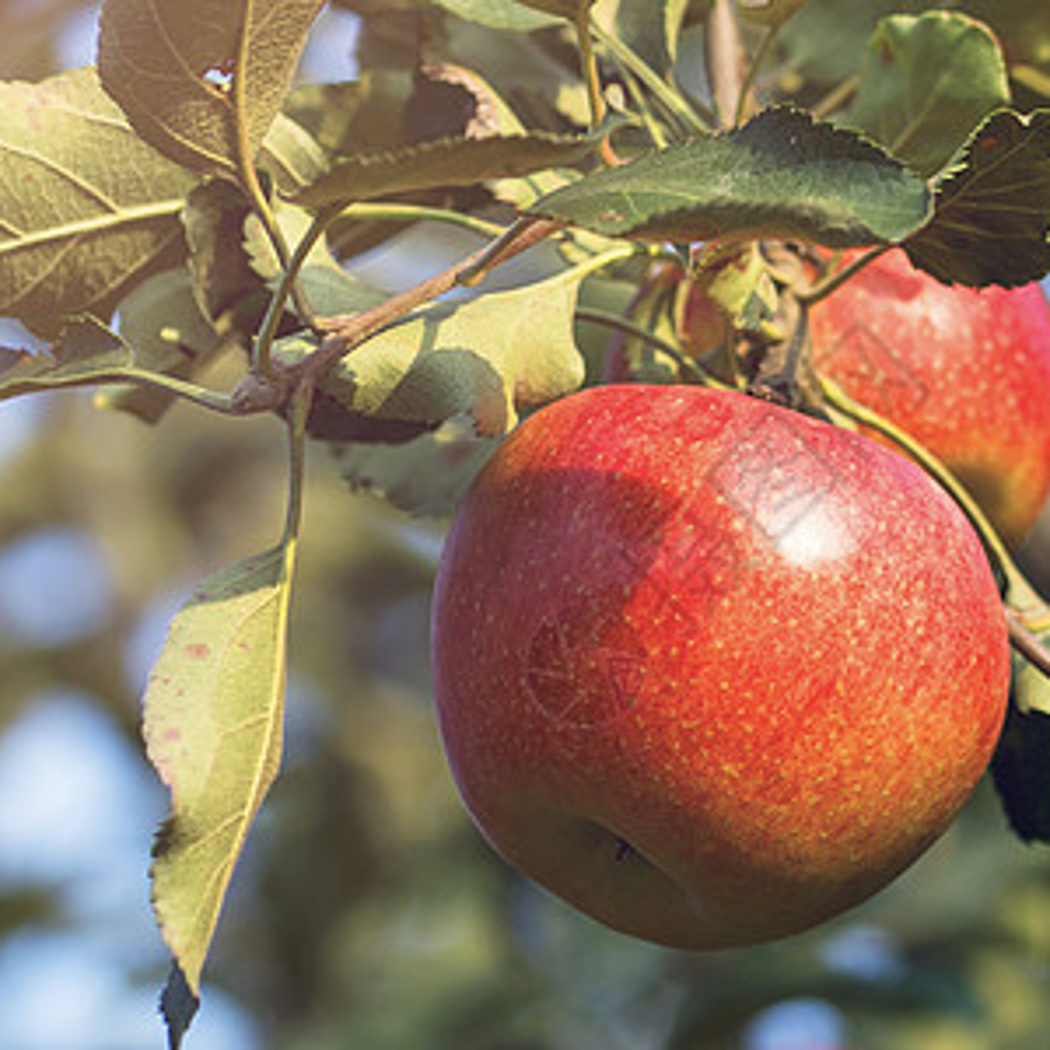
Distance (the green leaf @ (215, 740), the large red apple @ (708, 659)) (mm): 66
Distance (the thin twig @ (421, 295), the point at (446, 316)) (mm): 20
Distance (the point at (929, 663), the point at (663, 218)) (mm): 81
